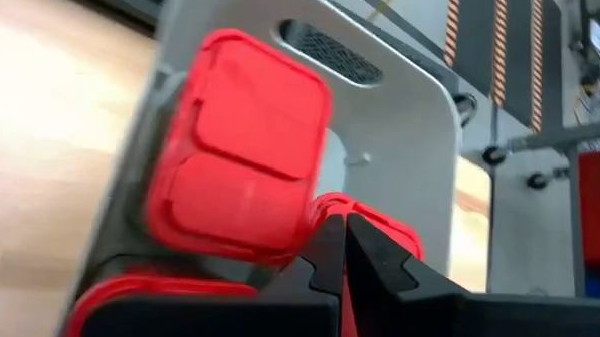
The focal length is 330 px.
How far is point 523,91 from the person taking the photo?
2.166 meters

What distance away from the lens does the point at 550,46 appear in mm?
2517

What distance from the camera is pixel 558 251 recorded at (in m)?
2.078

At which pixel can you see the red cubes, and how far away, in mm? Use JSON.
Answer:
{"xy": [242, 147], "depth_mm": 89}

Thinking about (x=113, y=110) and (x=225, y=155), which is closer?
(x=225, y=155)

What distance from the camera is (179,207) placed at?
8.1cm

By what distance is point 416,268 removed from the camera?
0.219ft

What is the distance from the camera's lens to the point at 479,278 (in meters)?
0.280

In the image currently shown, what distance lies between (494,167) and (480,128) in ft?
0.780

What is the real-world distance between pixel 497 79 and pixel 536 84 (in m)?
0.561

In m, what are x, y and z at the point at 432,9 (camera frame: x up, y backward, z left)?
(0.866, -1.739, -0.720)

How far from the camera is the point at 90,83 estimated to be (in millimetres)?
147

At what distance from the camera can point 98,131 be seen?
5.77 inches

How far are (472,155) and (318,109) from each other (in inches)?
74.34

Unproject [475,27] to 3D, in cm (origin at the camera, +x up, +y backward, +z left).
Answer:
(86.7, -195.2, -107.9)

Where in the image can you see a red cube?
[361, 211]

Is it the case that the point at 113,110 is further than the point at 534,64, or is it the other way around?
the point at 534,64

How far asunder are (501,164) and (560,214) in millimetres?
774

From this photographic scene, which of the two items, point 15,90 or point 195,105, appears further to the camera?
point 15,90
